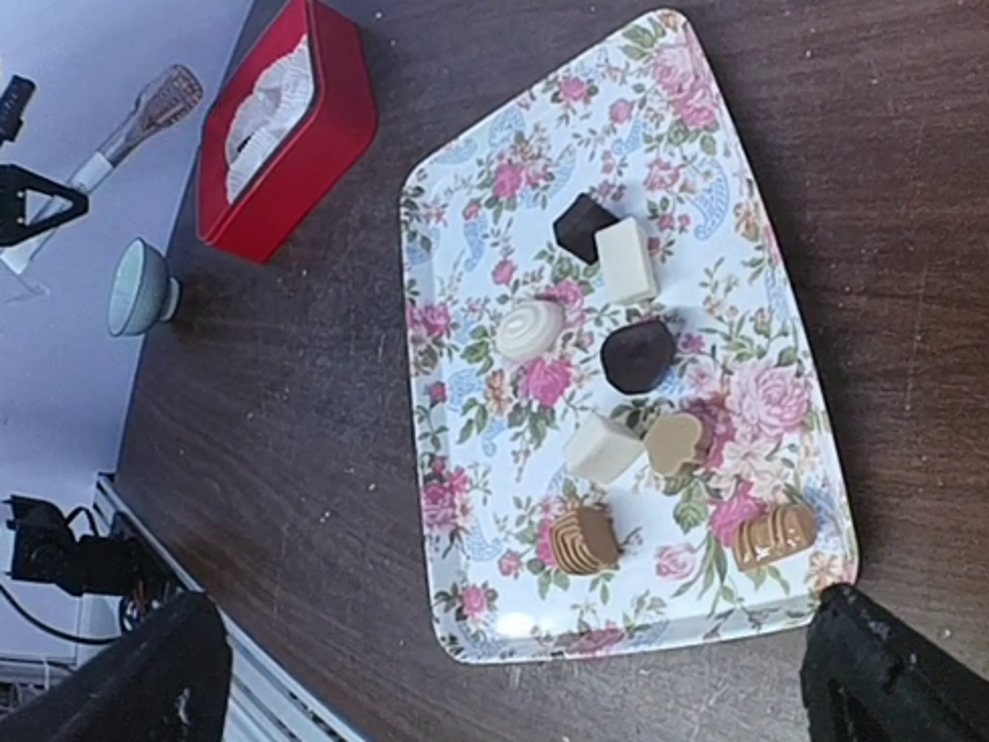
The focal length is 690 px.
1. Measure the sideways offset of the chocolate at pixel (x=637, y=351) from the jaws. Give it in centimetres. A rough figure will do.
5cm right
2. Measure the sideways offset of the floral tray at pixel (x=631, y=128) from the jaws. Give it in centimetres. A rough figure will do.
6cm right
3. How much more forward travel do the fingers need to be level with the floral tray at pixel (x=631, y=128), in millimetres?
281mm
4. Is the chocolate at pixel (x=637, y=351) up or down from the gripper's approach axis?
down
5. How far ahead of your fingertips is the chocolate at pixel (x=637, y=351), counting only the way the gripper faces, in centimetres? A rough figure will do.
18cm
